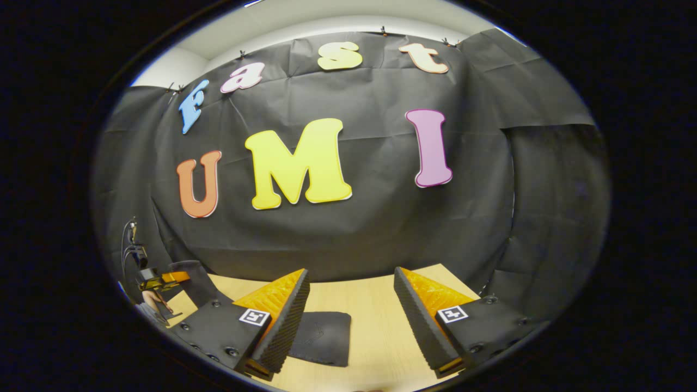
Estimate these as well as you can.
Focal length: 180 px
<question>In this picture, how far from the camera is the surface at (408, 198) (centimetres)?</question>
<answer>Measured from the camera, the surface at (408, 198) is 58.2 cm away.</answer>
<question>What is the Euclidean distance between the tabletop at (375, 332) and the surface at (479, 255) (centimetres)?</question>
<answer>Going straight from the tabletop at (375, 332) to the surface at (479, 255) covers 56.3 cm.</answer>
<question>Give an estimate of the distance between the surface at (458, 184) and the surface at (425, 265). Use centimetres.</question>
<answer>The surface at (425, 265) lies at a distance from the surface at (458, 184) of about 37.9 cm.</answer>
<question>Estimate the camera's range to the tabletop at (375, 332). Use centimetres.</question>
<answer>The tabletop at (375, 332) lies at roughly 36.3 cm from the camera.</answer>
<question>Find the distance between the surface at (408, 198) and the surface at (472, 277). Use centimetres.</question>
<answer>The surface at (472, 277) lies at a distance from the surface at (408, 198) of about 56.2 cm.</answer>
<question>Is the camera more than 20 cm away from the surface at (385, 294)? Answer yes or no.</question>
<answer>Yes</answer>
